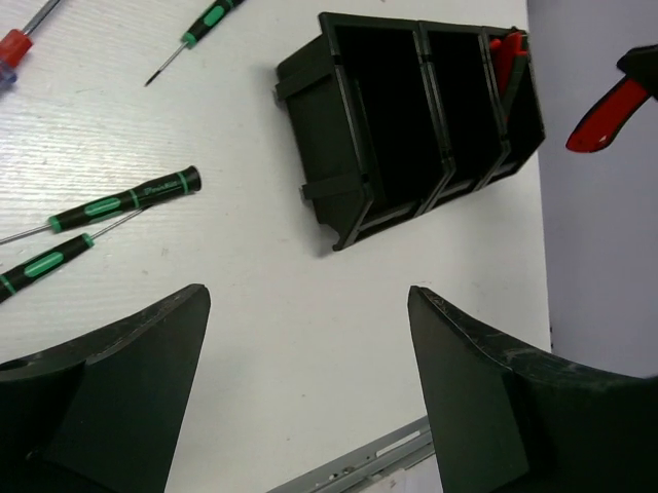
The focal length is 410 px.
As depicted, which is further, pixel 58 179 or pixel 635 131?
pixel 635 131

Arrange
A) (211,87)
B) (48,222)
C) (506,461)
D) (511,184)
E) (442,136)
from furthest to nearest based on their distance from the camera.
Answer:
(511,184) > (442,136) > (211,87) > (48,222) > (506,461)

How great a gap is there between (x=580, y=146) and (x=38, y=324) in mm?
504

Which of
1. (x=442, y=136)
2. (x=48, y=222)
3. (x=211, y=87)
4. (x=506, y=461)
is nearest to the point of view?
(x=506, y=461)

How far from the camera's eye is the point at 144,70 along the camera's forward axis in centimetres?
28.4

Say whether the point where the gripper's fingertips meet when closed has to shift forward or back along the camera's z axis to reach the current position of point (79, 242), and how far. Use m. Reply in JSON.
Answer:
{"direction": "forward", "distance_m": 0.097}

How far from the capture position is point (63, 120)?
0.251m

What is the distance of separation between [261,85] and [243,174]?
0.266ft

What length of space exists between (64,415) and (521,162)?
0.600 m

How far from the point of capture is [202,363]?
0.991 ft

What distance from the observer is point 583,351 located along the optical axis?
72.4 centimetres

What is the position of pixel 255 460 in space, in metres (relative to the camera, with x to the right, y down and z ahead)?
(-0.054, 0.172, 0.327)

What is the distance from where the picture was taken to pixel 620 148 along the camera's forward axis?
0.667m

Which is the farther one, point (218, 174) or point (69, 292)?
point (218, 174)

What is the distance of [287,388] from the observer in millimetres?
350

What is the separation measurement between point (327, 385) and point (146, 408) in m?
0.296

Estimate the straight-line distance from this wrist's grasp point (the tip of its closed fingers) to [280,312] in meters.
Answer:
0.204

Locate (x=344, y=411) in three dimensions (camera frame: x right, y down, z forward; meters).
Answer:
(0.023, 0.156, 0.390)

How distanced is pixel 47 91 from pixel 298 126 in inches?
7.29

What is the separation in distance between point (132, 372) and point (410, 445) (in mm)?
431

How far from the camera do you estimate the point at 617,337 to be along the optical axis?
0.684 meters

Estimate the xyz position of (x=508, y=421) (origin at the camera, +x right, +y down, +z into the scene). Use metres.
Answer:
(0.033, 0.030, 0.070)

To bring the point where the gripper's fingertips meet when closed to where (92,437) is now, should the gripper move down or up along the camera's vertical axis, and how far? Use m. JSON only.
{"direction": "down", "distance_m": 0.019}

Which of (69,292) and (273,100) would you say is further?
(273,100)

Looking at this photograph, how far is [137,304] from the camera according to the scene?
0.275 metres

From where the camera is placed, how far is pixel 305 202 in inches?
14.58

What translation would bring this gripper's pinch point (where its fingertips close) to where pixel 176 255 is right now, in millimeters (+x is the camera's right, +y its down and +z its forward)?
(-100, -13, 144)
